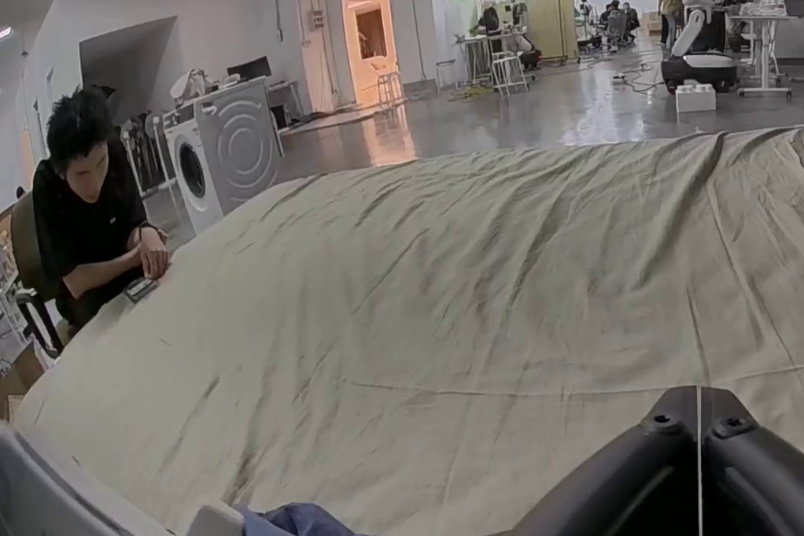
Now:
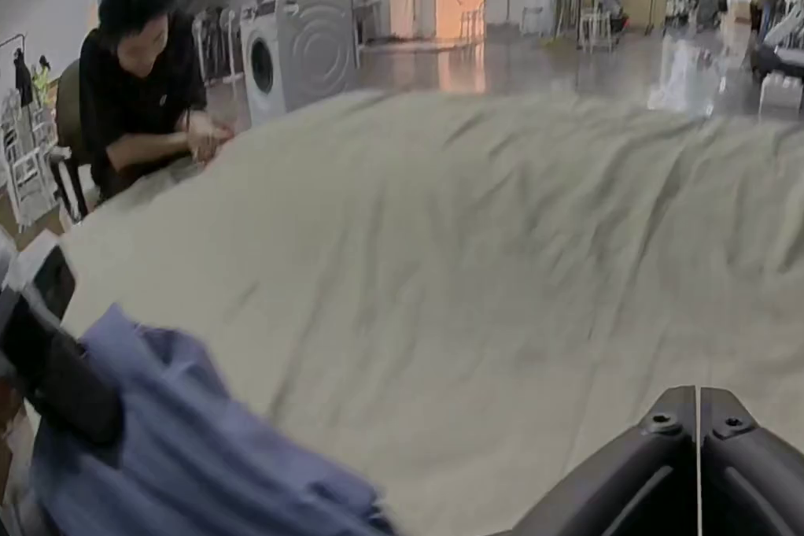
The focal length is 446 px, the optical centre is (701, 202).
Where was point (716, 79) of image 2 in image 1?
[637, 96]
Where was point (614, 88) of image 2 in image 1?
[538, 125]
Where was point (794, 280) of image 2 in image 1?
[648, 293]
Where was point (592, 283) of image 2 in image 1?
[473, 327]
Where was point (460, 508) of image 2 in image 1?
[377, 519]
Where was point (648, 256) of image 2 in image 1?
[521, 295]
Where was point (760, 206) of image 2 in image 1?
[628, 228]
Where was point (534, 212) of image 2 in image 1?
[429, 273]
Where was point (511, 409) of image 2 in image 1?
[410, 440]
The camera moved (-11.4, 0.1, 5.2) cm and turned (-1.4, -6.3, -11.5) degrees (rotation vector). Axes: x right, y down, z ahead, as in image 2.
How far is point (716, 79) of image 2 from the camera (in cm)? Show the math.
Same point in image 1: (637, 96)
Lens distortion: small
Without the rotation = (637, 96) rotated by (1.4, 6.3, 11.5) degrees = (709, 80)
Shift in x = 709 - 716 = -7 px, too small to triangulate
Estimated depth ~ 422.6 cm
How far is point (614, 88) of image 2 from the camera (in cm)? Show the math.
Same point in image 1: (538, 125)
Lens distortion: too large to triangulate
Estimated depth ~ 366.2 cm
